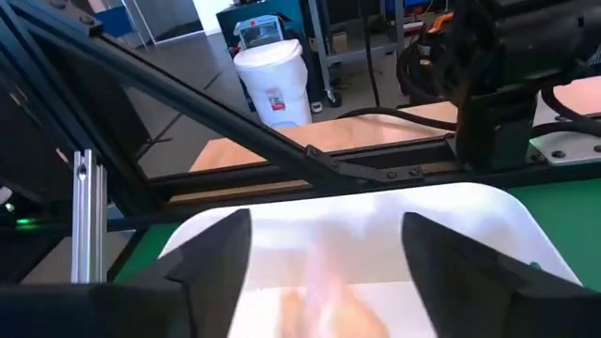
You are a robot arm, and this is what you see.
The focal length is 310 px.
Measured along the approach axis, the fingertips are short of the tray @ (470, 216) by 4.5cm.
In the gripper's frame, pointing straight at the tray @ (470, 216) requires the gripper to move down.
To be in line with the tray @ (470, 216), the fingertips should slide 7.7cm to the right.
